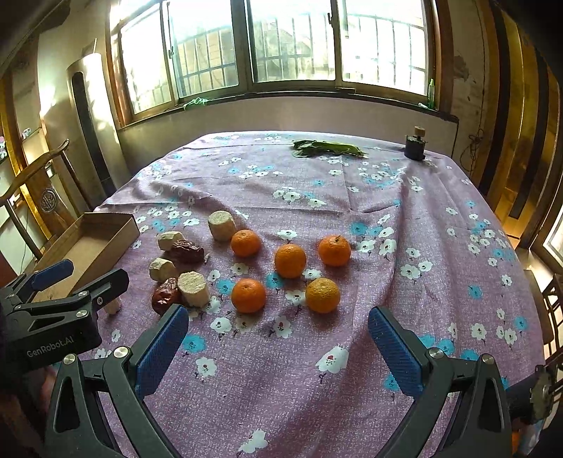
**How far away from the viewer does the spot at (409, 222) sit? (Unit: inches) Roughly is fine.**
11

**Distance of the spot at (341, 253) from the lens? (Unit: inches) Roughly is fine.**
9

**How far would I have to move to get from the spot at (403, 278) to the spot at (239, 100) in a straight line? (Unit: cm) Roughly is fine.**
141

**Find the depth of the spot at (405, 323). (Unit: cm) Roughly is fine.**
18

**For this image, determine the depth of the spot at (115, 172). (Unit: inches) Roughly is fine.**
59

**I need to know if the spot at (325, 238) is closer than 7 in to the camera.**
No

